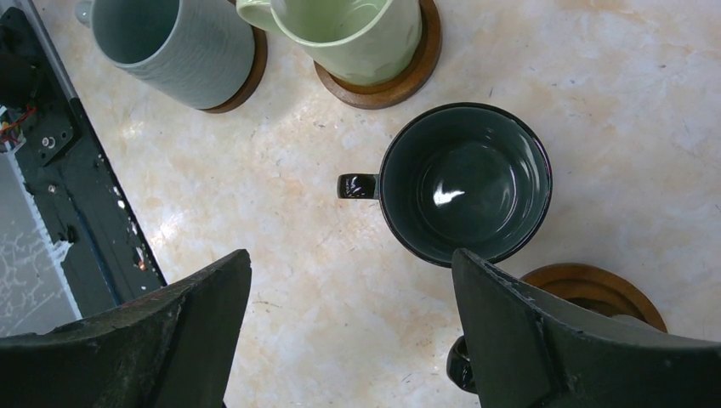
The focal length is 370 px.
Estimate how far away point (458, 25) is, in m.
0.291
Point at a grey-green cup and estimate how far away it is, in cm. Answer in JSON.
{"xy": [169, 42], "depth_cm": 26.0}
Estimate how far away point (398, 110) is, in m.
0.306
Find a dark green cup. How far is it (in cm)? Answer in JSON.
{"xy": [463, 183], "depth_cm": 27.5}
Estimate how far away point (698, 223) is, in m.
0.242
